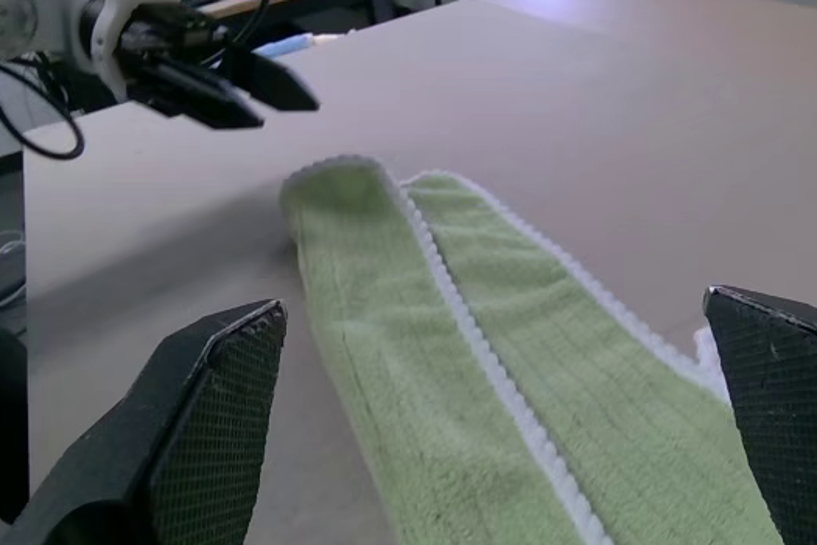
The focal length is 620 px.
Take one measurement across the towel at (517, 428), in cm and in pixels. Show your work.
True size ≈ 14.0 cm
Opposite edges: (376, 481), (696, 363)
Size in the image = √((696 - 376)² + (481 - 363)²) = 341 px
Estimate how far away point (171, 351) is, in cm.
7.4
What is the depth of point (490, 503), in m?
0.214
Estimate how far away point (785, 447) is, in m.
0.079
